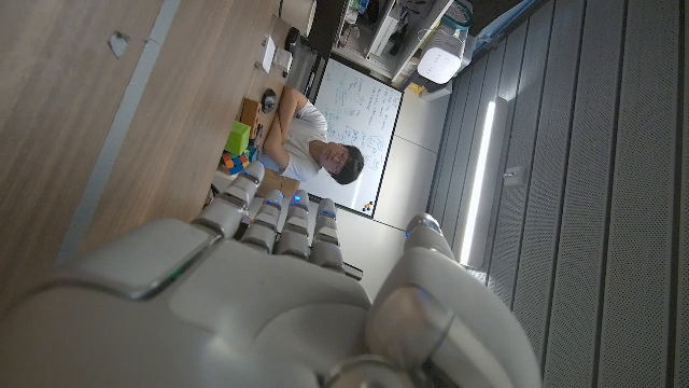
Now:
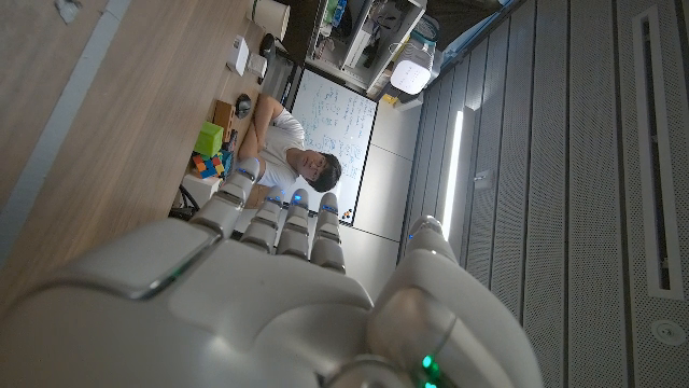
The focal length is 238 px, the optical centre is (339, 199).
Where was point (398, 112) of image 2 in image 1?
[425, 102]
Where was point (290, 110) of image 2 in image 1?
[313, 101]
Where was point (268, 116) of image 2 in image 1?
[292, 109]
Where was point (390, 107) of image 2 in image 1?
[416, 96]
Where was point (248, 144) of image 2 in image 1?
[272, 138]
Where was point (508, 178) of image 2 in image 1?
[543, 174]
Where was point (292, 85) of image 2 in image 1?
[316, 76]
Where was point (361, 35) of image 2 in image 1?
[388, 21]
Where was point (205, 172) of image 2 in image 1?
[233, 169]
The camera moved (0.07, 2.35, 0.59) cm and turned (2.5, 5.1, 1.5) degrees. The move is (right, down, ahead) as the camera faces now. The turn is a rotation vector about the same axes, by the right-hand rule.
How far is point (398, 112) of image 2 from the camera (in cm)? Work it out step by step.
Match in image 1: (425, 102)
Lens distortion: small, but non-square pixels can throw off triangulation
Depth ≈ 266.5 cm
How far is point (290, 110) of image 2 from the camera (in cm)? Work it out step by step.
Match in image 1: (313, 101)
Lens distortion: small, but non-square pixels can throw off triangulation
Depth ≈ 204.4 cm
